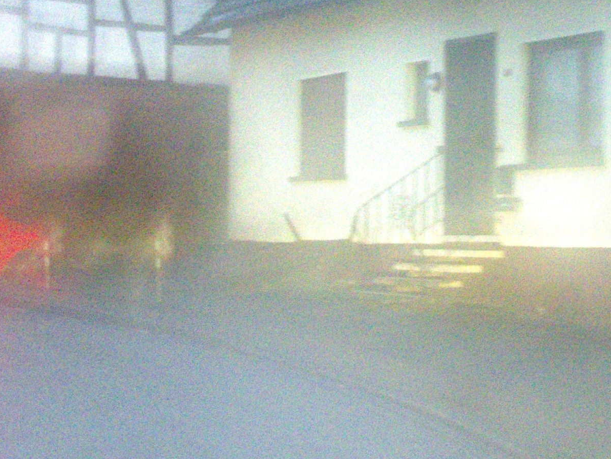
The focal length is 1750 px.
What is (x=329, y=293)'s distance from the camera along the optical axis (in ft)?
72.1

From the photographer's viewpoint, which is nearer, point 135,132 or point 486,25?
point 486,25

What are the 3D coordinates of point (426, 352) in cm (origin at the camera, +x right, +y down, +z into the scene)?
(106, 108, 1547)

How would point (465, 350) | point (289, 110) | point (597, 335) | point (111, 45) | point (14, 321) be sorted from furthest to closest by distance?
point (111, 45)
point (289, 110)
point (14, 321)
point (597, 335)
point (465, 350)

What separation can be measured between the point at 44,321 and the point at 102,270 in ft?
26.1

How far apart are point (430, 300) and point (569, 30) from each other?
3260 mm

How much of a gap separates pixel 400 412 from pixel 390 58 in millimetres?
11059

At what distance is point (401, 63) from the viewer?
21837 mm

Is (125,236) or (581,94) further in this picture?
(125,236)

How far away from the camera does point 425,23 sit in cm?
2133

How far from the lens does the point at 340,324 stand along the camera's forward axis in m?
17.6

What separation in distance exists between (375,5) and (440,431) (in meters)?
12.4

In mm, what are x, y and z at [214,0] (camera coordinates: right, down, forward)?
(-1437, -3590, 27759)

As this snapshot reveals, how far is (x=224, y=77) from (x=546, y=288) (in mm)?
10199

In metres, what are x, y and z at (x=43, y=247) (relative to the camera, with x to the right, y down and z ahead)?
(-3.90, 0.27, 26.26)

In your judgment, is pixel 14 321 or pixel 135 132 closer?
pixel 14 321

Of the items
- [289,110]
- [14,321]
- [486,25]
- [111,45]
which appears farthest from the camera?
[111,45]

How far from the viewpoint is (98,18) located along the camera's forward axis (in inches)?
1052

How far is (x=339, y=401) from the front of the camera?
12.0 m

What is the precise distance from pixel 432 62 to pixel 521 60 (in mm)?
2106

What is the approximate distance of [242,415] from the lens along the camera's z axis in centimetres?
1163

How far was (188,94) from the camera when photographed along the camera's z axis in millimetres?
27459

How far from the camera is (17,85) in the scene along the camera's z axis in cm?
2596
